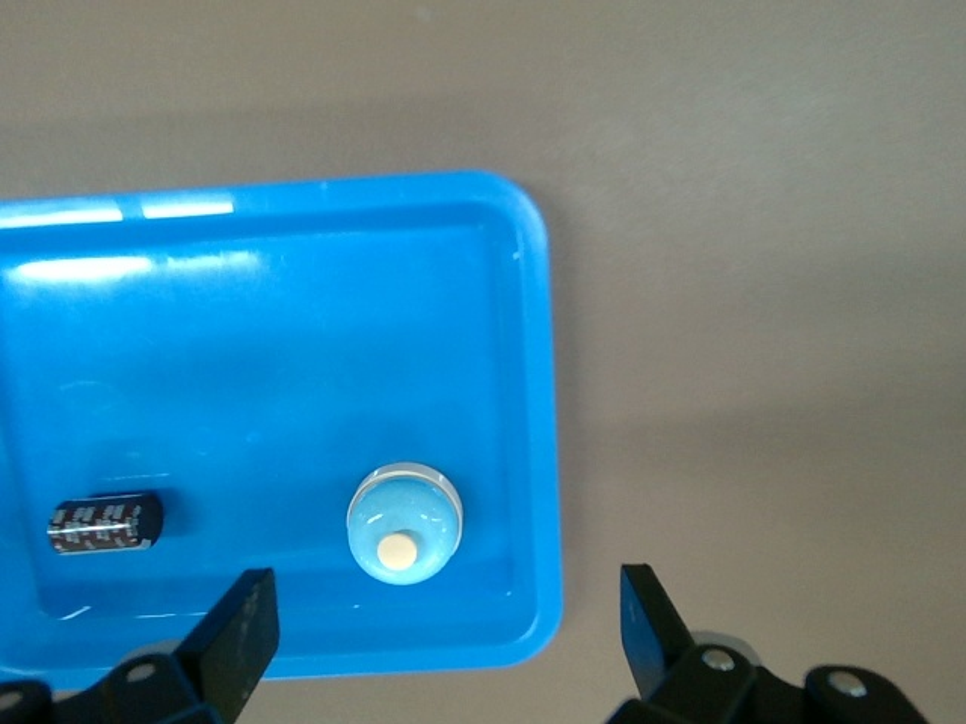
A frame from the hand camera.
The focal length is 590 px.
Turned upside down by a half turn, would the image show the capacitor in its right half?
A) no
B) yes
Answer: B
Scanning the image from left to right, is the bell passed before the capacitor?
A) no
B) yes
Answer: A
